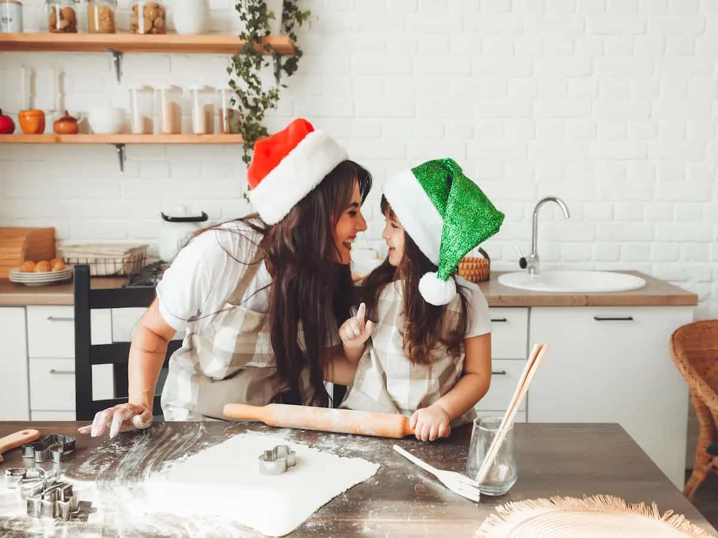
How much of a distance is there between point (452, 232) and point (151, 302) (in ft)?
2.76

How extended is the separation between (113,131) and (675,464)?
2694mm

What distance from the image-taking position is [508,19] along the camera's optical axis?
3191 mm

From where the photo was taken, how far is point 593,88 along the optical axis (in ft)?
10.6

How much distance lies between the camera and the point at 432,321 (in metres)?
1.69

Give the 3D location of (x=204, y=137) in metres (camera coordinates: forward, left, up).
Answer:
(3.04, 0.66, 0.56)

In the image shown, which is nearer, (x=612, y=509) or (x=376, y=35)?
(x=612, y=509)

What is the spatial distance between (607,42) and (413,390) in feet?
7.38

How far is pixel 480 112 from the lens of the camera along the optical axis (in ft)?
10.7

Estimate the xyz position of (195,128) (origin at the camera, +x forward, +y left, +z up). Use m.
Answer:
(3.09, 0.71, 0.61)

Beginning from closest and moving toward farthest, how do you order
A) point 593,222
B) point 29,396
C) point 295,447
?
point 295,447
point 29,396
point 593,222

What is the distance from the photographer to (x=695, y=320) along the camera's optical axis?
3.24 metres

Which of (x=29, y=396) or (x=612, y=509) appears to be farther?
(x=29, y=396)

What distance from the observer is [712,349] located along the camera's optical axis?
2746 mm

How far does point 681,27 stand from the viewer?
3.19 meters

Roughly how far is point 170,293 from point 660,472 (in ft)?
3.72

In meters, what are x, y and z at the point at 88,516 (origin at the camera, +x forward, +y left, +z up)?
(1.08, 0.41, -0.38)

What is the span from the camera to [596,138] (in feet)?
10.7

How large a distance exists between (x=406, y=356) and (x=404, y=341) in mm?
37

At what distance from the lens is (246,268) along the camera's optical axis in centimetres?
177

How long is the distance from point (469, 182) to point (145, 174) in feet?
6.91

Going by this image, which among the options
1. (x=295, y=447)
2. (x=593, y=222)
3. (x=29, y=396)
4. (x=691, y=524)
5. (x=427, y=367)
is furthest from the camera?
(x=593, y=222)

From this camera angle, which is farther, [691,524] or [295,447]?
[295,447]
